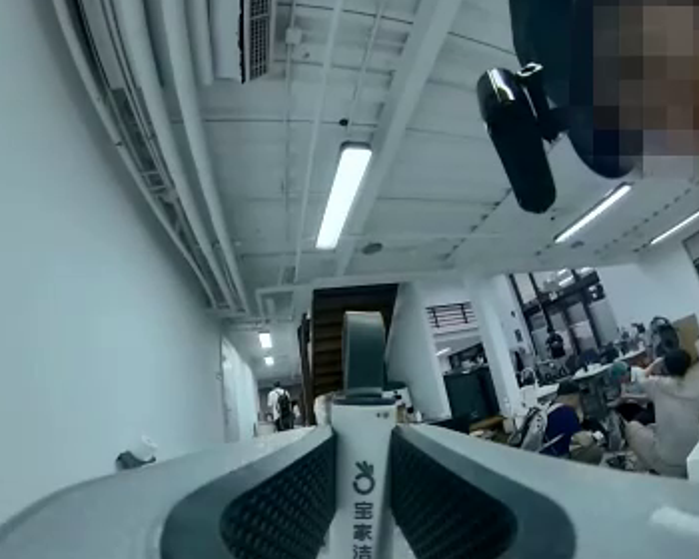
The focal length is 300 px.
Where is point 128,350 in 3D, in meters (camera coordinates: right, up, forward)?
(-1.283, -0.412, 1.524)

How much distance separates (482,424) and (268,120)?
12.226 ft

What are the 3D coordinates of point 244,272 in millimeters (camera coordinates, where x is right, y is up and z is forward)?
(-1284, 85, 3598)

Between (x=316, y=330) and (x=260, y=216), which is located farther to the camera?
(x=316, y=330)

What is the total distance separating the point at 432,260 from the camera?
4.088 meters

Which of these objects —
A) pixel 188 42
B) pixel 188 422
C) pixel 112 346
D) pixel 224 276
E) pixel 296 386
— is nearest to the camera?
pixel 188 42

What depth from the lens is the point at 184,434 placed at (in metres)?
2.194

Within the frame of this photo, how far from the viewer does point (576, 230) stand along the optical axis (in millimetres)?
3216

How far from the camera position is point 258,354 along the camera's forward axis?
4.547 meters

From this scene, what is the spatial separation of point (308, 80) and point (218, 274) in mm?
1973

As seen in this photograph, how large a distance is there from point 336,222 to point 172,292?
1.536m

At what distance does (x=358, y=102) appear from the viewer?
5.840ft

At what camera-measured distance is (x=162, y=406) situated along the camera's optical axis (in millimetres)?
1866

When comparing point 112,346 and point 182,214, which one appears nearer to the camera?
point 112,346

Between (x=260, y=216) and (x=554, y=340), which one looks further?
(x=554, y=340)

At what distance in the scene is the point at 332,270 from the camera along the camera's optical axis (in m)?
3.799

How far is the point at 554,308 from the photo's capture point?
4.899 m

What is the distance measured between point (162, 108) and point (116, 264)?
0.880 meters

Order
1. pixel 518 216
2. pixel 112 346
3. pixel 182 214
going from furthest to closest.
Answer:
pixel 518 216 → pixel 182 214 → pixel 112 346

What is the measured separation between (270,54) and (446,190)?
6.747 feet

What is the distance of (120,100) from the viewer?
1256mm

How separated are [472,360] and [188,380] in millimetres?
3590

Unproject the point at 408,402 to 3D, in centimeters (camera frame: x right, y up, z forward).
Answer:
(83.8, -177.8, 411.5)
